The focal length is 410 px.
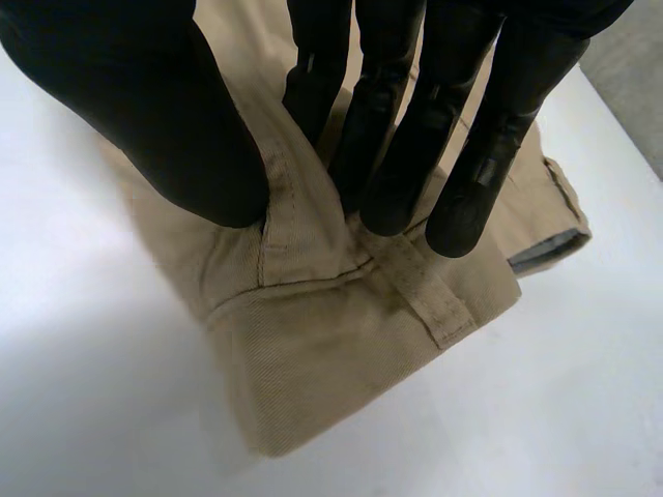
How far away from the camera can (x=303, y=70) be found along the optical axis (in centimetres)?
13.4

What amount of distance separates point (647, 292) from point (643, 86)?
0.343 m

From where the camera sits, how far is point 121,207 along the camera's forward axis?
0.187m

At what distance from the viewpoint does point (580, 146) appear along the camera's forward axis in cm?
47.1

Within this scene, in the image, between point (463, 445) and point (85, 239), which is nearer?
point (85, 239)

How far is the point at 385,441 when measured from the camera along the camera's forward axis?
0.641 ft

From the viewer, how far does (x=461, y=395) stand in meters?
0.229

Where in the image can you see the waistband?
[311, 347]

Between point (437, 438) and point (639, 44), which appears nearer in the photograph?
point (437, 438)

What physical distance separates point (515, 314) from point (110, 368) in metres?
0.246

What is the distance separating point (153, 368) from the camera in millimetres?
164

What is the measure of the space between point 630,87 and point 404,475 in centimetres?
63.8

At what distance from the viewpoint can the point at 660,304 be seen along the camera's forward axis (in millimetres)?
385

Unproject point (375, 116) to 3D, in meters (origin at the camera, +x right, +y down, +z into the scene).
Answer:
(0.015, -0.042, 0.132)

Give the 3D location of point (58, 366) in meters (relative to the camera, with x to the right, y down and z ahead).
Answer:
(-0.100, 0.045, 0.150)

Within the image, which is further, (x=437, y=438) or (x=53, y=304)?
(x=437, y=438)

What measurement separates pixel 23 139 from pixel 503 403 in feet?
0.934

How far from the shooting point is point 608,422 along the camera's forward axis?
27.4cm
